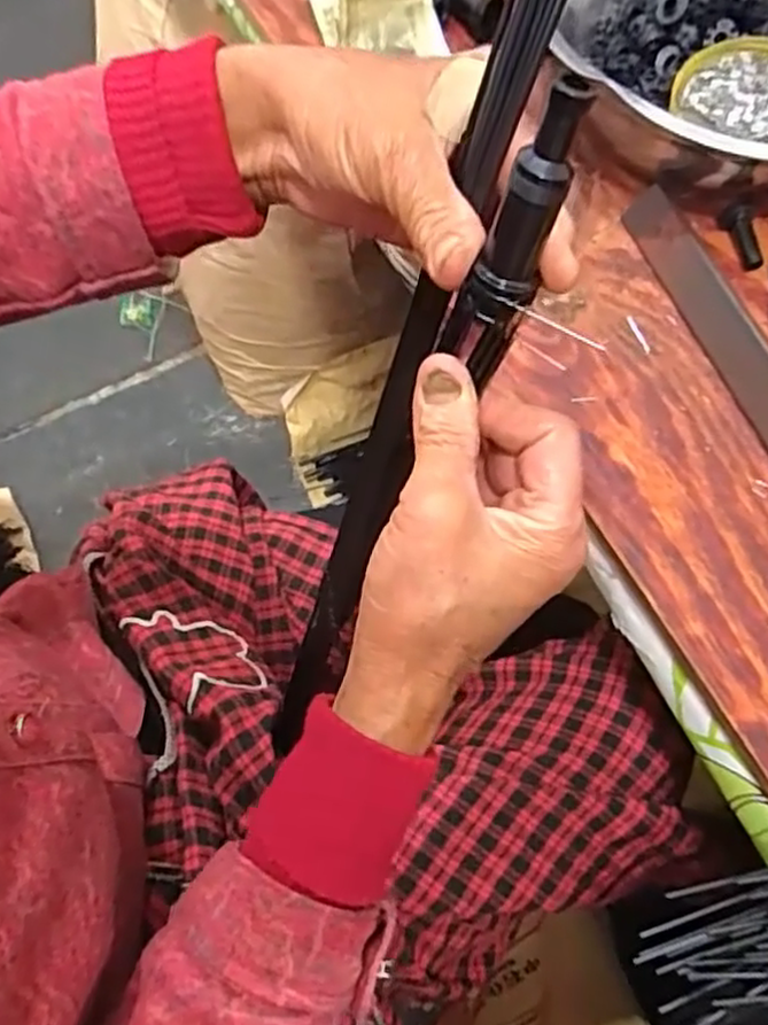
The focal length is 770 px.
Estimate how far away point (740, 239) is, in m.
0.43
